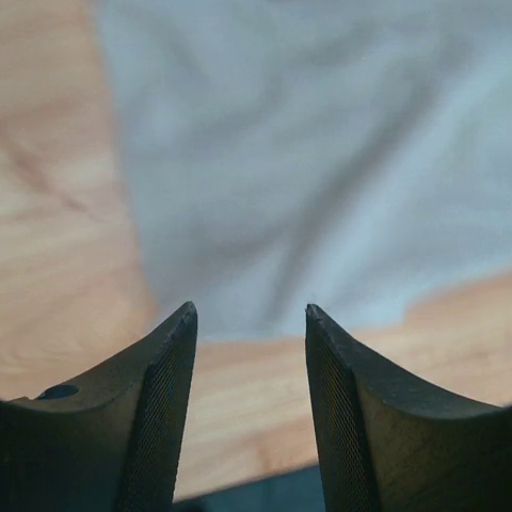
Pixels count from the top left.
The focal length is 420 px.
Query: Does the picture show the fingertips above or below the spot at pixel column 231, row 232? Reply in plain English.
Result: The fingertips appear below the spot at pixel column 231, row 232 in the picture.
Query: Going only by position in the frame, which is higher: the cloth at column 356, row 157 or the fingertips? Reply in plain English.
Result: In the frame, the cloth at column 356, row 157 appears higher than the fingertips.
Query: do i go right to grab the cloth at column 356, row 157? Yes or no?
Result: Yes
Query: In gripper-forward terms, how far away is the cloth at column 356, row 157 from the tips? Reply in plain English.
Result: Only counting the approach direction, the cloth at column 356, row 157 is forward of the fingertip plane by 0.140 m.
